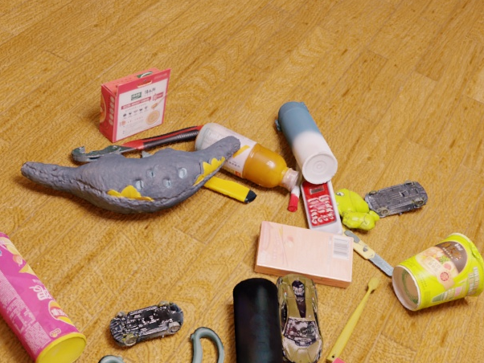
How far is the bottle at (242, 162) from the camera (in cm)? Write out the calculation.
Edge pixels: (196, 137), (297, 185)
Real size across the view ≈ 19.8 cm
Apparent size = √((297 − 196)² + (185 − 137)²) = 112 px
Focal length ≈ 740 px
Distance from the camera = focal length × real size ÷ apparent size = 740 × 19.8 ÷ 112 = 130.8 cm
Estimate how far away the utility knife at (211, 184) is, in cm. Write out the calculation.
Edge pixels: (141, 153), (254, 199)
Real size across the view ≈ 21.2 cm
Apparent size = √((254 − 141)² + (199 − 153)²) = 122 px
Distance from the camera = focal length × real size ÷ apparent size = 740 × 21.2 ÷ 122 = 128.6 cm
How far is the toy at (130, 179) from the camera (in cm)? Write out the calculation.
Edge pixels: (21, 174), (240, 146)
Real size across the view ≈ 35.4 cm
Apparent size = √((240 − 21)² + (174 − 146)²) = 221 px
Distance from the camera = focal length × real size ÷ apparent size = 740 × 35.4 ÷ 221 = 118.5 cm
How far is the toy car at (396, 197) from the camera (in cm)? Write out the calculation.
Edge pixels: (369, 207), (426, 192)
Real size across the view ≈ 10.8 cm
Apparent size = √((426 − 369)² + (207 − 192)²) = 59 px
Distance from the camera = focal length × real size ÷ apparent size = 740 × 10.8 ÷ 59 = 135.5 cm
